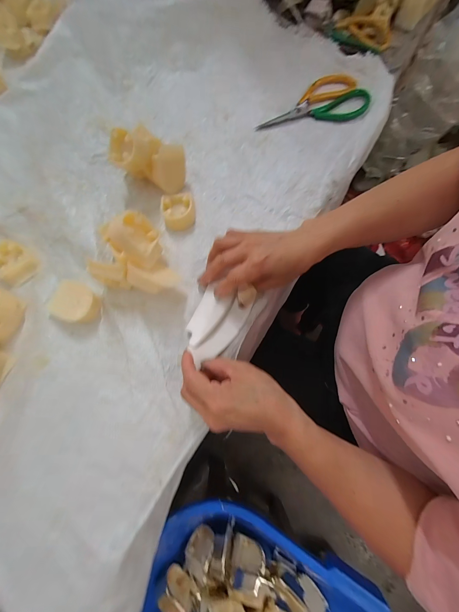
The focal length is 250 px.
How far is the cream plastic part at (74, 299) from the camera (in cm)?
32.0
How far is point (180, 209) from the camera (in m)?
0.353
